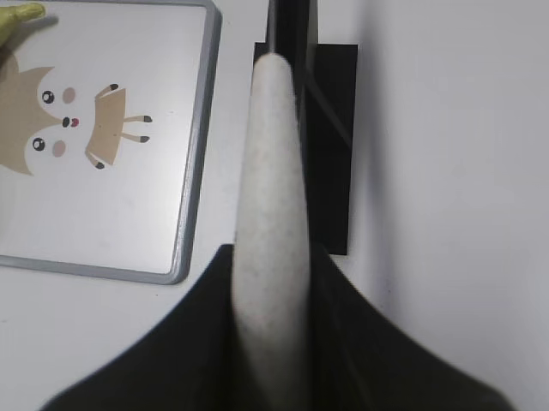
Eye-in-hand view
Find the distance between the surface at (503, 305) and the camera.
A: 47.8 cm
B: 27.6 cm
Answer:
B: 27.6 cm
Measure the straight-line distance from the surface at (370, 230) to the black stand located at (330, 128).
A: 11.9 cm
B: 8.0 cm
Answer:
B: 8.0 cm
What's the depth to the black stand located at (330, 128)?
A: 26.1 cm
B: 13.2 cm
Answer:
A: 26.1 cm
